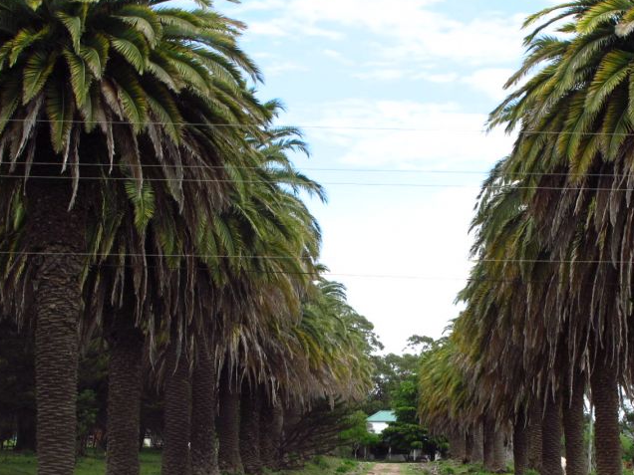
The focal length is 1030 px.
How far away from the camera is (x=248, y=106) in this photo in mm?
21782

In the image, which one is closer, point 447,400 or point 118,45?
point 118,45

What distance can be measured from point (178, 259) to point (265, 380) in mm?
21517

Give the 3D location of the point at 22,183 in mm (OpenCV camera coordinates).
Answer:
(-5779, -1056, 20506)

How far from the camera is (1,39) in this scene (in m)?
19.4

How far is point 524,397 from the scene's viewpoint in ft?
136

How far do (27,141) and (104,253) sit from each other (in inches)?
122

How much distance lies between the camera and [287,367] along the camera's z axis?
42.5 meters

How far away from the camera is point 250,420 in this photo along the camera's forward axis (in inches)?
1901

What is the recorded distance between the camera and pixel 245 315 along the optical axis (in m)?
26.2

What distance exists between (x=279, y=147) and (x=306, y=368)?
1342cm

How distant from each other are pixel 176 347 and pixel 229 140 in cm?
735

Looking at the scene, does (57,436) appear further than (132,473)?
No

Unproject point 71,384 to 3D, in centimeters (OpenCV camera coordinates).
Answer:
(-450, 271, 1911)

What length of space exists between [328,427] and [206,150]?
38193mm

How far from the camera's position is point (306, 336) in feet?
143

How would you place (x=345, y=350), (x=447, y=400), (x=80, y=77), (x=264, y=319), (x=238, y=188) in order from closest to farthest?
(x=80, y=77), (x=238, y=188), (x=264, y=319), (x=345, y=350), (x=447, y=400)

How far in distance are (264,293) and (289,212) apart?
7.50 metres

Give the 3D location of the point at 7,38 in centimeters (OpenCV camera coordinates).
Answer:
(-574, -370, 1941)

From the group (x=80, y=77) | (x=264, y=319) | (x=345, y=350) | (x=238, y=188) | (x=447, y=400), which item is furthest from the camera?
(x=447, y=400)

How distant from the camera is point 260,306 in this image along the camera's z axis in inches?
1077

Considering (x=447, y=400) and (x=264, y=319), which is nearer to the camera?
(x=264, y=319)

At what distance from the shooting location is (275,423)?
5794cm
